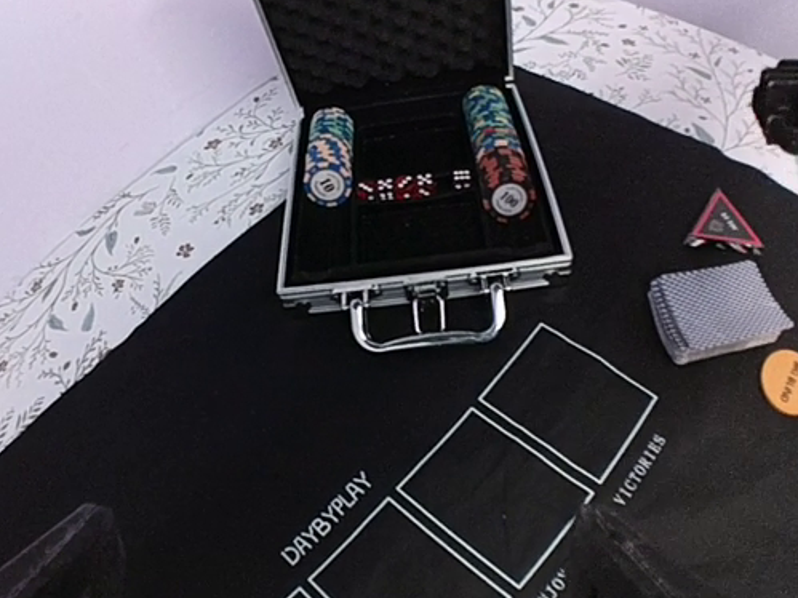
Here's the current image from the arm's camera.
Measured from the fingertips, the red-edged triangle marker located at 720,226 is 16 inches away.
The lateral move that lines the hand up with the orange disc located at 790,384 is 12 inches to the right.
Measured along the approach axis, the fingertips are short of the orange disc located at 790,384 by 6 inches.
